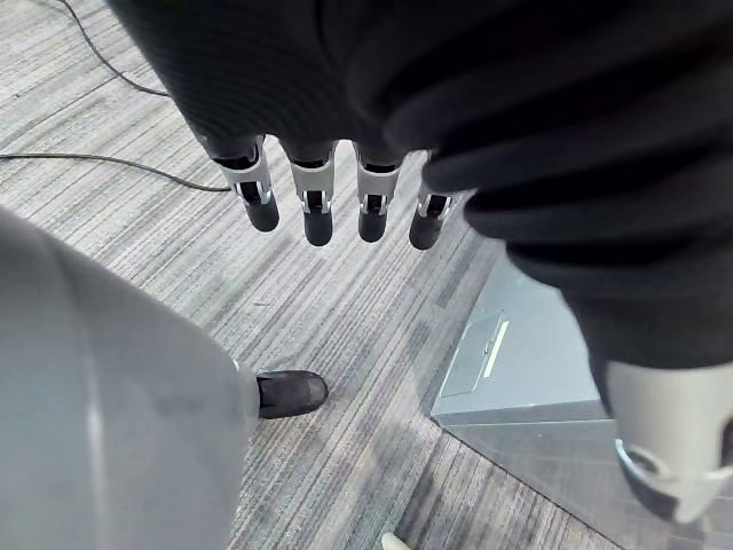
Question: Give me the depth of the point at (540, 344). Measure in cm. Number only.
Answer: 41.8

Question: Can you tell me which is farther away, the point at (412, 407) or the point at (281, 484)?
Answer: point at (412, 407)

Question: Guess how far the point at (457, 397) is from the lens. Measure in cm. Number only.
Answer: 55.5

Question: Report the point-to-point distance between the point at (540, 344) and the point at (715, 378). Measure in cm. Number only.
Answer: 33.3

